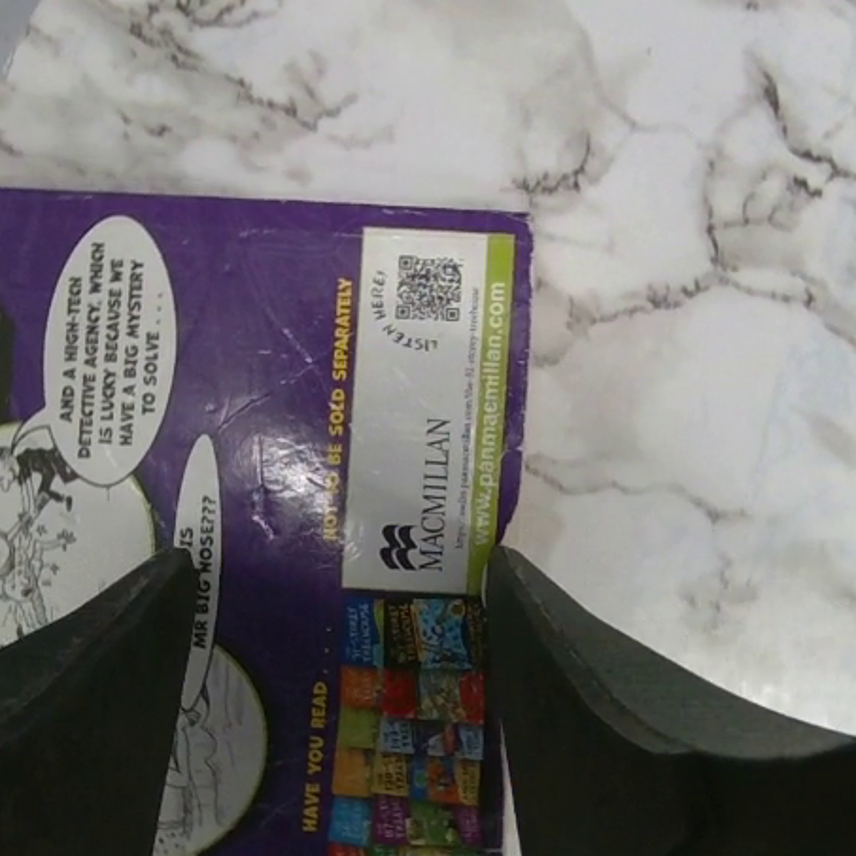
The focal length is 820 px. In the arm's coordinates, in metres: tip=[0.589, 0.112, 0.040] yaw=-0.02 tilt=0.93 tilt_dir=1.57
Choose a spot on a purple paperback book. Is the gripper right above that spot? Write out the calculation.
Purple paperback book: at (42, 378)
Spot straight below the gripper: (338, 566)
Error right in the picture ≈ -0.056 m
Error up in the picture ≈ 0.035 m
Picture right, in the arm's axes = (cos(yaw), sin(yaw)) = (cos(-0.02), sin(-0.02)) = (1.000, -0.020)
Picture up, in the arm's axes = (-sin(yaw), cos(yaw)) = (0.020, 1.000)
Move = error right × picture right + error up × picture up = -0.056 × (1.000, -0.020) + 0.035 × (0.020, 1.000) = (-0.055, 0.036) m
Goal = tip + move = (0.589, 0.112) + (-0.055, 0.036) = (0.534, 0.148) m
Distance to move = √((-0.055)² + 0.036²) = 0.066 m
Lined up (within 0.02 m)? 0.066 ≥ 0.02, so no
